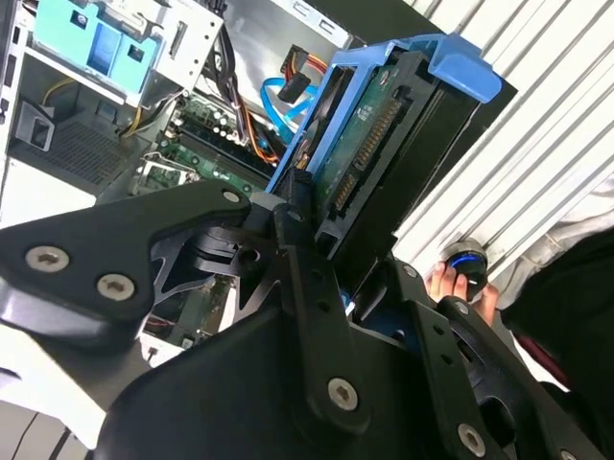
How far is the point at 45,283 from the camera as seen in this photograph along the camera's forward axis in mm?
61

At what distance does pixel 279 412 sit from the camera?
6.4cm

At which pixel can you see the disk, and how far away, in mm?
(374,163), 112 mm

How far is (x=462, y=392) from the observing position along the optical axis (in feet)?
0.256

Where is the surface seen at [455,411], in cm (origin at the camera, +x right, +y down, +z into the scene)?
(2.9, 3.5, 7.2)

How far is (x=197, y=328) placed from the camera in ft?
1.613

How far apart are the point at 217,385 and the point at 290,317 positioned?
21 mm

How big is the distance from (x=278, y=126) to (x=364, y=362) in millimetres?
240

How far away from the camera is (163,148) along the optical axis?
18.93 inches

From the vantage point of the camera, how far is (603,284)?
75.6 centimetres

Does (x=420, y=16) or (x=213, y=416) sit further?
(x=420, y=16)

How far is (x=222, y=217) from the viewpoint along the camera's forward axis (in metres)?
0.102

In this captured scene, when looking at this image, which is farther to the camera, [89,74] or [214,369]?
[89,74]

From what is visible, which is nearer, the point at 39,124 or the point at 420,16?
the point at 420,16

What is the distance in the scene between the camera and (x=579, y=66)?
440mm

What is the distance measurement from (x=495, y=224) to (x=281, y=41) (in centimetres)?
39.0

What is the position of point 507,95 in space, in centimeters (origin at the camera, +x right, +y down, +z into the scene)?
(15.7, -10.3, 29.1)

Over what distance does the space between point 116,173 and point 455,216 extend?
44.5 cm
